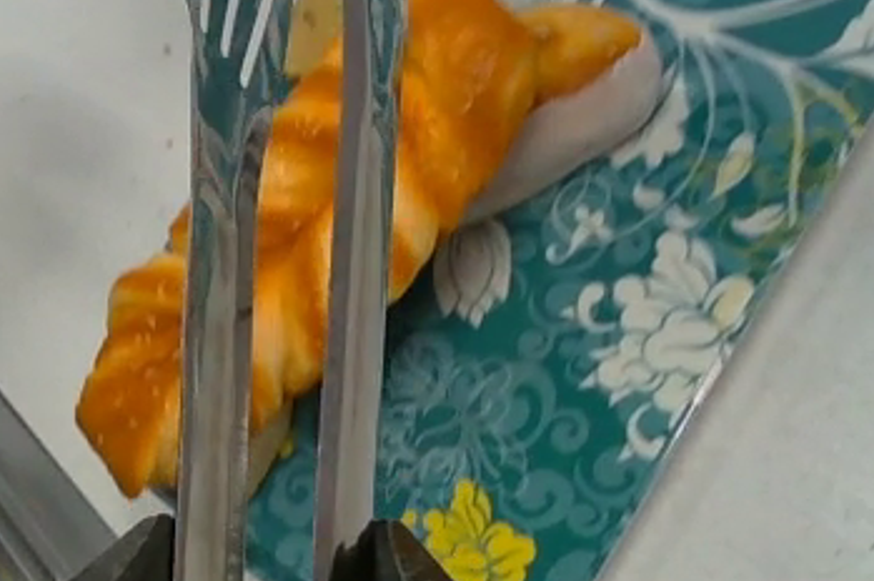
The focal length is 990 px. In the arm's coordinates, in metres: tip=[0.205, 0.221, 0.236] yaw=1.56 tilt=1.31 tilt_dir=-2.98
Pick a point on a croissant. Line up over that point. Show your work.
Croissant: at (489, 66)
Where the gripper would land: (272, 541)
Offset right in the picture ~ -0.008 m, ignoring height (the point only appears right of the landing spot because of the viewpoint)
Offset up in the picture ~ 0.192 m
Picture right, in the arm's axes = (cos(yaw), sin(yaw)) = (cos(1.56), sin(1.56)) = (0.011, 1.000)
Picture up, in the arm's axes = (-sin(yaw), cos(yaw)) = (-1.000, 0.011)
Move = offset right * picture right + offset up * picture up = -0.008 * (0.011, 1.000) + 0.192 * (-1.000, 0.011) = (-0.192, -0.006) m
Goal = tip + move = (0.205, 0.221) + (-0.192, -0.006) = (0.013, 0.215) m
Distance to move = sqrt((-0.192)**2 + (-0.006)**2) = 0.192 m
Lined up before the move (within 0.02 m)? 0.192 >= 0.02, so no
